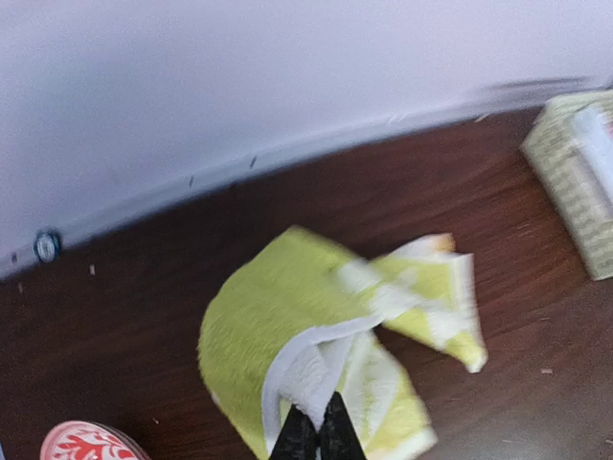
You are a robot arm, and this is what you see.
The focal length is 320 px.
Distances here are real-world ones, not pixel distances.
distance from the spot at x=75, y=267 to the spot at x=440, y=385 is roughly 34.9 centimetres
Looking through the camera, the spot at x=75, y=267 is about 25.6 centimetres away.
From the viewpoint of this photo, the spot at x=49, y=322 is 23.6 centimetres away.
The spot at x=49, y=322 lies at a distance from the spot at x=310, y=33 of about 35.4 centimetres.
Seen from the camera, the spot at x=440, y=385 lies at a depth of 22.9 centimetres.
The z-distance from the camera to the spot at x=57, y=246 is 26.4 centimetres.
